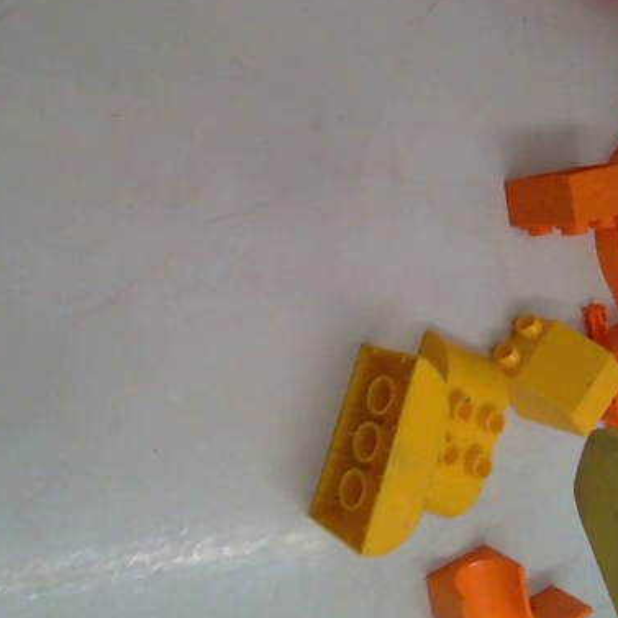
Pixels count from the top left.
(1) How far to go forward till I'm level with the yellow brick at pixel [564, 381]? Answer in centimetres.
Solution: 12.4 cm
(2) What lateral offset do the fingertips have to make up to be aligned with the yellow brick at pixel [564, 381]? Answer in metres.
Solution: 0.119 m right
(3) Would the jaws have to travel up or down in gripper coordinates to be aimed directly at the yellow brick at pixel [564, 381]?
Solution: down
